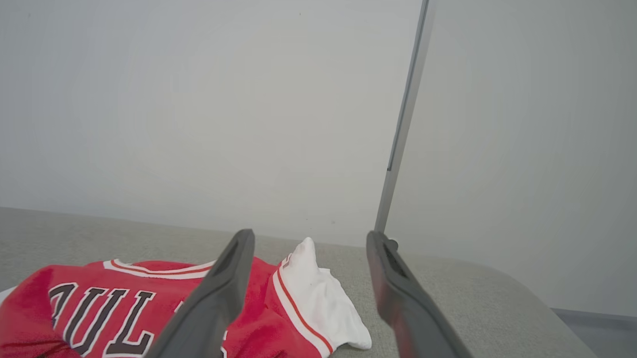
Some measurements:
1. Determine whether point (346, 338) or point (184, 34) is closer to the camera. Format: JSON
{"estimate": "point (346, 338)"}
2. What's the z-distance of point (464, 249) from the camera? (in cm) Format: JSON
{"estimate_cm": 73.1}
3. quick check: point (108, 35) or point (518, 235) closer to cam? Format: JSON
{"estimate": "point (108, 35)"}
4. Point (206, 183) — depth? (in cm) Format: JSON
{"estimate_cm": 63.2}
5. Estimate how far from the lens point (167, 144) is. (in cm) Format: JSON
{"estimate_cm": 60.1}
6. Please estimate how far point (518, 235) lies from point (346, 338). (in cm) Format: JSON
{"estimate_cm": 65.5}
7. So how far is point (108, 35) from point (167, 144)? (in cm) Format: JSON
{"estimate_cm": 23.2}
